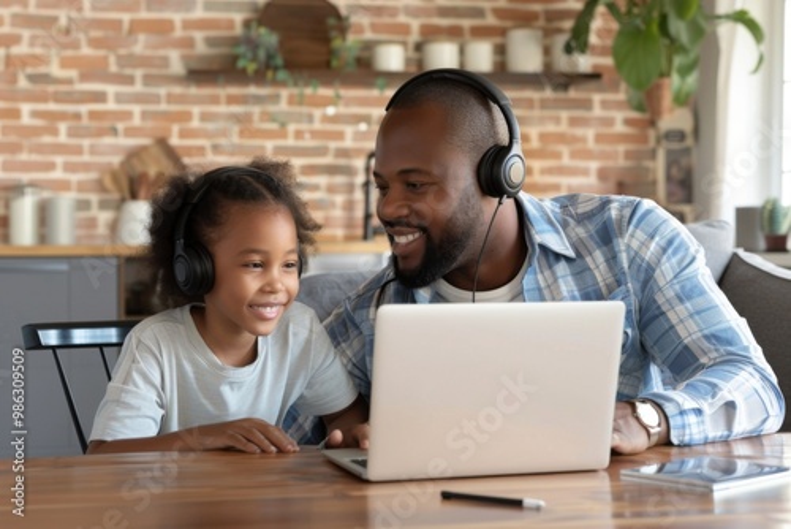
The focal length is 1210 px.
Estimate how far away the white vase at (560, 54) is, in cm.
532.0
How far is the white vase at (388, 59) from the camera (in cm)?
510.9
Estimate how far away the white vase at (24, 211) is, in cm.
477.3
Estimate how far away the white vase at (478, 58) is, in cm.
520.3
